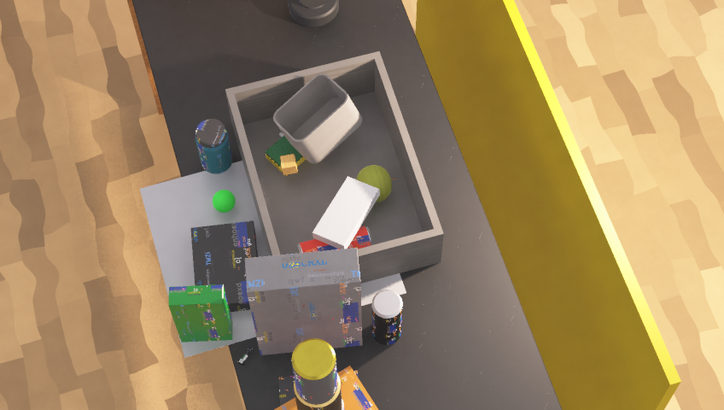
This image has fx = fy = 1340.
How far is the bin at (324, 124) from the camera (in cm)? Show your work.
True size ~ 12.6 cm
Opposite edges: (295, 93), (341, 143)
Apparent size = sqrt((341 - 295)**2 + (143 - 93)**2) = 68 px
Depth = focal length * true size / apparent size = 1340 * 12.6 / 68 = 248.3 cm
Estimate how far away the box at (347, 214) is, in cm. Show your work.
True size ~ 6.8 cm
Opposite edges: (330, 203), (361, 222)
Apparent size = sqrt((361 - 330)**2 + (222 - 203)**2) = 36 px
Depth = focal length * true size / apparent size = 1340 * 6.8 / 36 = 253.1 cm
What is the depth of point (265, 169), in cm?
254.9
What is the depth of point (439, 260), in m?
2.454
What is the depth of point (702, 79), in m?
3.479
